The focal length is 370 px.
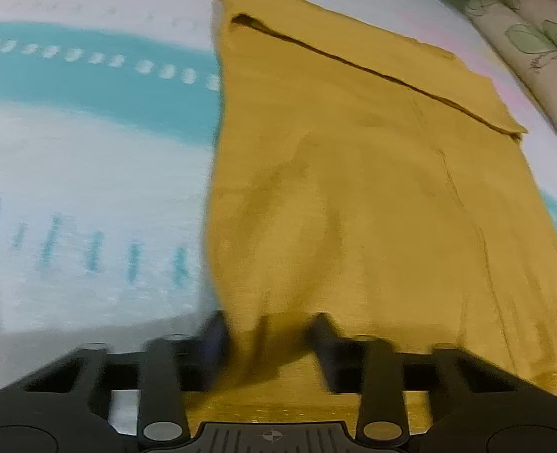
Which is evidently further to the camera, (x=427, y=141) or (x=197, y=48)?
(x=427, y=141)

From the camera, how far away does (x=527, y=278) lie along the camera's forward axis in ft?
0.82

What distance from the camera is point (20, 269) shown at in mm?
121

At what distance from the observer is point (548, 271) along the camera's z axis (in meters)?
0.27

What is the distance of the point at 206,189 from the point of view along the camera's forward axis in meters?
0.18

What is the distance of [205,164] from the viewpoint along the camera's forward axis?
0.615 feet

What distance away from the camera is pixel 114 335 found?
0.12 metres

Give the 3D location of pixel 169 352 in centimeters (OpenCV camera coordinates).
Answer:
(-2.8, 3.2, 9.0)

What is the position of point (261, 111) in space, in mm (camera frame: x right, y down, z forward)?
(-10, -71, 225)

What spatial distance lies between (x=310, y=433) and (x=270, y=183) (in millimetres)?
144

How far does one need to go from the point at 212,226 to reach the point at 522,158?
1.300ft

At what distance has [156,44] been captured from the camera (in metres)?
0.23

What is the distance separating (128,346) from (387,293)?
0.419ft

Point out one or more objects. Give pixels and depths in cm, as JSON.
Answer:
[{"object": "mustard-yellow garment", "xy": [355, 202], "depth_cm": 21.3}]

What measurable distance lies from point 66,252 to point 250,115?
13.4cm

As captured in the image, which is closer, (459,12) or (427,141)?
(427,141)

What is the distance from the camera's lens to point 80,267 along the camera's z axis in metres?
0.13

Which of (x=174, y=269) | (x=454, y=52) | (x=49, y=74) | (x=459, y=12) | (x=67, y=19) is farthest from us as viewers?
(x=459, y=12)
